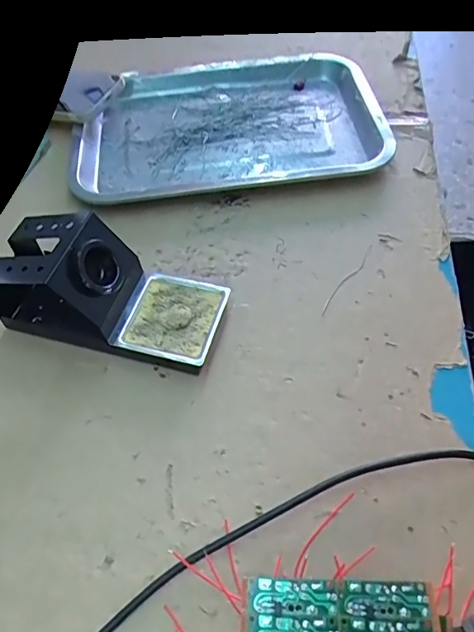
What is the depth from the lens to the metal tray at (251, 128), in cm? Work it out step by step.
Edges: (70, 157), (387, 120)
Real span parallel to the image plane ≈ 33.2 cm
Span in the image = sqrt((387 - 70)^2 + (157 - 120)^2) = 319 px
Focal length ≈ 490 px
Distance = focal length * real span / span in the image = 490 * 33.2 / 319 = 51.0 cm
